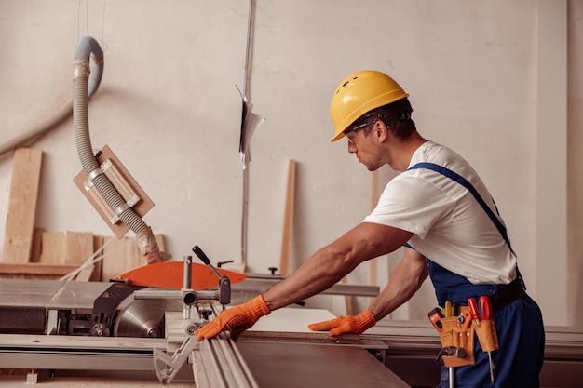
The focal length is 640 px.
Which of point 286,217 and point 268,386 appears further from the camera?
point 286,217

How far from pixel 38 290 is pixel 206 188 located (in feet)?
5.16

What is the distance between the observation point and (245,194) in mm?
4293

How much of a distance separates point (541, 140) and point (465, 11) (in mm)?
1080

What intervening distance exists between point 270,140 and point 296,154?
0.21 m

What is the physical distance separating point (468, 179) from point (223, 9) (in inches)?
118

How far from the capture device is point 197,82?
430 centimetres

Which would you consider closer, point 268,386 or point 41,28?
point 268,386

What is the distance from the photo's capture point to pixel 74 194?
13.6 ft

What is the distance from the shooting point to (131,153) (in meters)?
4.20

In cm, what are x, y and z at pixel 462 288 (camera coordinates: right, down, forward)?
(48, 27, 179)

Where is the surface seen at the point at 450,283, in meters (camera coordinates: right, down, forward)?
(0.45, 0.25, 1.81)

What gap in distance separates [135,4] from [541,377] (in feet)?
11.0

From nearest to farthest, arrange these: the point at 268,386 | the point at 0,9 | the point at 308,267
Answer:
the point at 268,386 → the point at 308,267 → the point at 0,9

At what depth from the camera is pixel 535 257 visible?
4512 millimetres

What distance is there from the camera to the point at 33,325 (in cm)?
251

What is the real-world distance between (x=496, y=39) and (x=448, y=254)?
332 cm

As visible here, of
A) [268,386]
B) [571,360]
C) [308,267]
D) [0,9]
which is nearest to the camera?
[268,386]

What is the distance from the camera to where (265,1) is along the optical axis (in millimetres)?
4395

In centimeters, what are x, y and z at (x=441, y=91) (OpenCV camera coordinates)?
(108, -73, 457)

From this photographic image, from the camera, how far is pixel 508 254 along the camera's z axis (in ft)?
5.96

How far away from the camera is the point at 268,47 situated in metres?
4.38
